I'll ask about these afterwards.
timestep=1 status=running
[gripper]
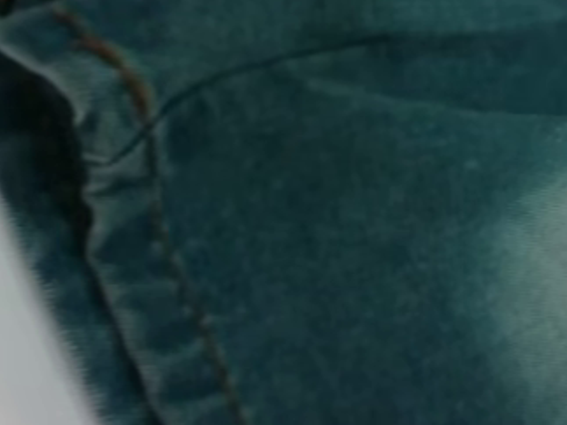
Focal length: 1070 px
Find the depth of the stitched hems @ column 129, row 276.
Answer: 21.7 centimeters
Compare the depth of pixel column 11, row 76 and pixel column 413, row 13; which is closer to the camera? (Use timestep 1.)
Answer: pixel column 11, row 76
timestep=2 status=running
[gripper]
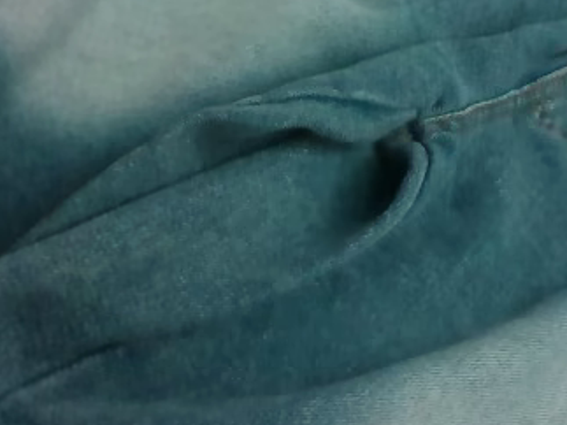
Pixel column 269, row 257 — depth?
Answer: 29.4 centimeters
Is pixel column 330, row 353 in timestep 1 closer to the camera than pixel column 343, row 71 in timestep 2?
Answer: yes
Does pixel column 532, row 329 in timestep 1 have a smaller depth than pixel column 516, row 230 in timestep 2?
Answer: yes
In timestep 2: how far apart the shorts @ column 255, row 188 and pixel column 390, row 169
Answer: 6.4 centimeters
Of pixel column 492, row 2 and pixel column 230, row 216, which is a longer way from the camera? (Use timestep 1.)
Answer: pixel column 492, row 2
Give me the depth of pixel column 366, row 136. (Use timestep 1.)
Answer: 25.0 centimeters
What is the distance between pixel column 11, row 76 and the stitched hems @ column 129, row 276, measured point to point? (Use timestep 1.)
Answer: 4.8 centimeters
